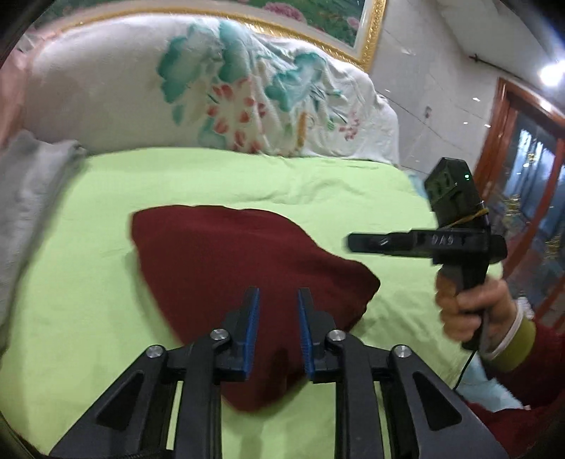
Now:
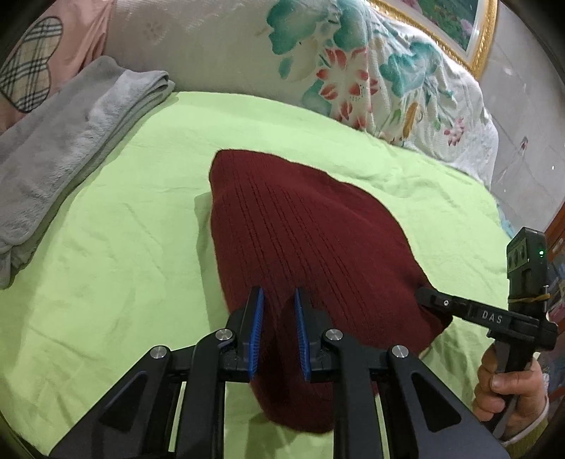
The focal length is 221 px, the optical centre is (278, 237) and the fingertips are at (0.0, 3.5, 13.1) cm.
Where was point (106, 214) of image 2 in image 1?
[57, 288]
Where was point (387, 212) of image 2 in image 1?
[290, 222]
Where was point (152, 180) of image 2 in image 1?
[85, 250]
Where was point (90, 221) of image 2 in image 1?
[46, 297]
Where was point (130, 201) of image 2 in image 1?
[72, 272]
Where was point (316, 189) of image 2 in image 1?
[219, 224]
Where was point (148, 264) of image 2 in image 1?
[104, 320]
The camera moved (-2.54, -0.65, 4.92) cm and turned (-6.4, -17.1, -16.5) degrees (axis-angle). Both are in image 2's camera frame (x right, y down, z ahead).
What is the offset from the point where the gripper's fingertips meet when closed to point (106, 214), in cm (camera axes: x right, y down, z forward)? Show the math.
Same point in image 1: (57, 288)
Lens distortion: too large to triangulate
Depth ~ 19.2 cm
Right of the camera ~ -19.5 cm
Down from the camera ~ -2.6 cm
From the fingertips = (right, down, depth) - fingertips = (-19.5, -2.6, 19.2) - (0.0, 3.5, 13.1) = (-19.5, -6.1, 6.1) cm
Would the fingertips close on that exact spot? no
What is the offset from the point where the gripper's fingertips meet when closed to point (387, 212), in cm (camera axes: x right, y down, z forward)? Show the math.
Same point in image 1: (290, 222)
Lens distortion: too large to triangulate
Depth ~ 26.1 cm
Right of the camera ~ 14.2 cm
Down from the camera ~ -3.3 cm
From the fingertips = (right, down, depth) - fingertips = (14.2, -3.3, 26.1) - (0.0, 3.5, 13.1) = (14.2, -6.8, 13.0) cm
Would the fingertips close on that exact spot? no
